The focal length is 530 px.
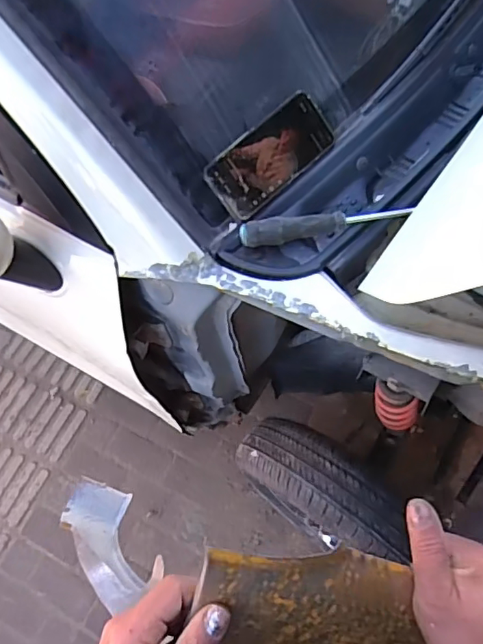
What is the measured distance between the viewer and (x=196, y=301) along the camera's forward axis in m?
0.647

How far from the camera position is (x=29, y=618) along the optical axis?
1.383 meters

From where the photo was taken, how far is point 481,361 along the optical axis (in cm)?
54.2

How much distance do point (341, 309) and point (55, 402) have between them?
124.9 centimetres

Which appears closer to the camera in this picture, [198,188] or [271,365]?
[198,188]

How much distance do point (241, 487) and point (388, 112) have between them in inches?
41.96

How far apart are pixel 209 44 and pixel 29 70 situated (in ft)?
5.880

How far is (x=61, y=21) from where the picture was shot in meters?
0.542

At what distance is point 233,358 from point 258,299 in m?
0.271

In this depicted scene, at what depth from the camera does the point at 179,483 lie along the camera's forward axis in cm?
146.9

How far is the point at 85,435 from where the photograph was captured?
1.549 m

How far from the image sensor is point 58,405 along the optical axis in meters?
1.594

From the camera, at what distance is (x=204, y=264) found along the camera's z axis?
61.3cm

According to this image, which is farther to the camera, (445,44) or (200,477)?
(200,477)

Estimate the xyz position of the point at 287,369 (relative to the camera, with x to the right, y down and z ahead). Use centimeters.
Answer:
(10.4, 10.7, 119.4)

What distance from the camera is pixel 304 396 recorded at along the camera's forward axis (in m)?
1.549

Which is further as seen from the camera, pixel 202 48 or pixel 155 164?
pixel 202 48

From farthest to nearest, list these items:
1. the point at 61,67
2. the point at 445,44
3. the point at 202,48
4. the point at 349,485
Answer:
the point at 202,48 → the point at 349,485 → the point at 445,44 → the point at 61,67

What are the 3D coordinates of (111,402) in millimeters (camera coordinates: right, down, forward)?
(-388, 240, 1572)

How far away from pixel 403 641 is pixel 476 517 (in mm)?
954

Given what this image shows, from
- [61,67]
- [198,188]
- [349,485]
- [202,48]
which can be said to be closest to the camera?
[61,67]

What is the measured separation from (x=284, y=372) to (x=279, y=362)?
3.3 cm

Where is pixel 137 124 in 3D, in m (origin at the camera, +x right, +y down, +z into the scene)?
(-0.114, -0.216, 0.577)
